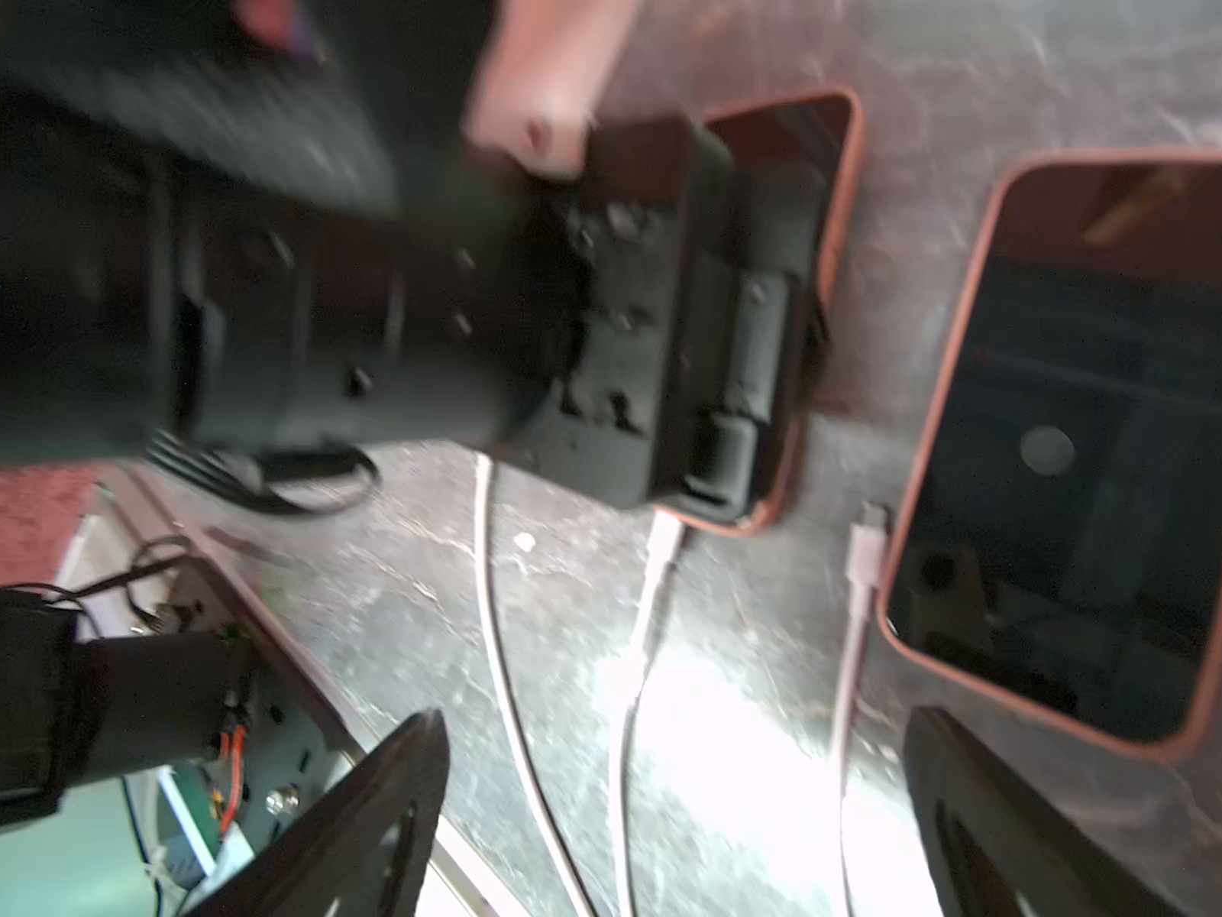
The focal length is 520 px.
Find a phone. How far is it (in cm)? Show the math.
Location: (1071, 542)
Edges: (1030, 711), (1172, 151)
Apparent size = √((1172 - 1030)² + (711 - 151)²) = 578 px
True size ≈ 15.1 cm
Depth = focal length · true size / apparent size = 520 · 15.1 / 578 = 13.6 cm
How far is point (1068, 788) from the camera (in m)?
0.136
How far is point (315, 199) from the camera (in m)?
0.064
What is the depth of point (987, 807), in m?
0.072
